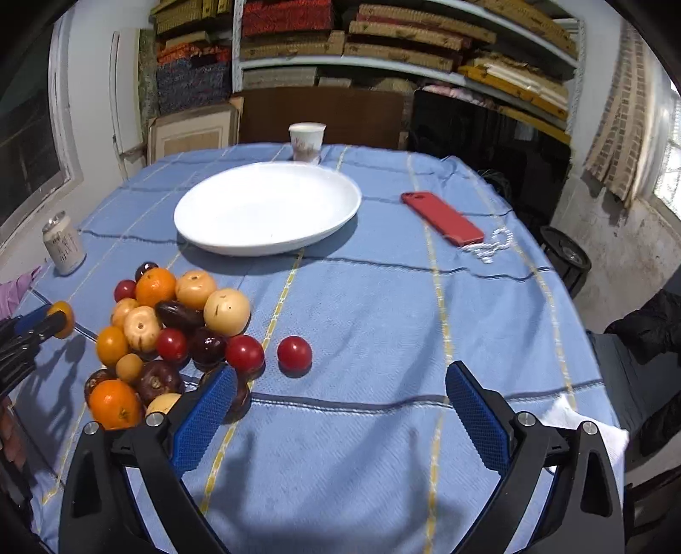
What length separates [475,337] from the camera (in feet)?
0.73

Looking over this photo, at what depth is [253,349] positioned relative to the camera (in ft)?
0.60

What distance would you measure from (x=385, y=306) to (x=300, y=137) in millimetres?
392

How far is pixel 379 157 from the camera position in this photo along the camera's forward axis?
22.21 inches

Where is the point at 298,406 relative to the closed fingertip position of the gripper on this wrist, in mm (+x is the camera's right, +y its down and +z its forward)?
(-33, 47, 45)

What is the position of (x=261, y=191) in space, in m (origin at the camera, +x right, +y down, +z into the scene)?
(-0.131, -0.160, 0.389)

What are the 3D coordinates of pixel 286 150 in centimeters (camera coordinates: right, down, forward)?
(-13.6, -34.2, 56.7)

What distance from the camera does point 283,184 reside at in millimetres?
402

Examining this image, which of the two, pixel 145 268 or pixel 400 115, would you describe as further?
pixel 400 115

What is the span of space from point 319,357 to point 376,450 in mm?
87

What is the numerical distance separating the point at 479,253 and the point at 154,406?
1.277 feet

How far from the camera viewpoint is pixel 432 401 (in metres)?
0.17

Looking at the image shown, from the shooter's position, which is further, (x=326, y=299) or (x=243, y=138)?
(x=243, y=138)

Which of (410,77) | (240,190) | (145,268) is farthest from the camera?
(410,77)

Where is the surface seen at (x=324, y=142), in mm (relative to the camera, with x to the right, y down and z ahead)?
(-90, -748, 1174)

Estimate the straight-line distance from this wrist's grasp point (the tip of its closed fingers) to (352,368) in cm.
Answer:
7.6

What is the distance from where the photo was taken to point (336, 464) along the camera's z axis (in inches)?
5.75

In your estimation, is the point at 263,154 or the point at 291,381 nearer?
the point at 291,381

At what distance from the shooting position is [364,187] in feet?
1.43

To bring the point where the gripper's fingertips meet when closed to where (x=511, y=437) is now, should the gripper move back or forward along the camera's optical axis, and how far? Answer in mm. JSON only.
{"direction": "back", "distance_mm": 72}

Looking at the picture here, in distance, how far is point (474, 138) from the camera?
100.4cm

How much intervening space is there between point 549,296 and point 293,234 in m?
0.32

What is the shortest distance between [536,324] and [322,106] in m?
1.30

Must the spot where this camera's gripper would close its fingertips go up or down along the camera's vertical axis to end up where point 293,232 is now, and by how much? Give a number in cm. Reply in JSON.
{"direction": "up", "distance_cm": 10.8}

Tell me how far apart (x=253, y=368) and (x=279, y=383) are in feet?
0.08

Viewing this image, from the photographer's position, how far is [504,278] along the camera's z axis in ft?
0.94

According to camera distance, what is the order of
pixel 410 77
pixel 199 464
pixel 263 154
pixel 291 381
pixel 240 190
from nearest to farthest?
pixel 199 464 < pixel 291 381 < pixel 240 190 < pixel 263 154 < pixel 410 77
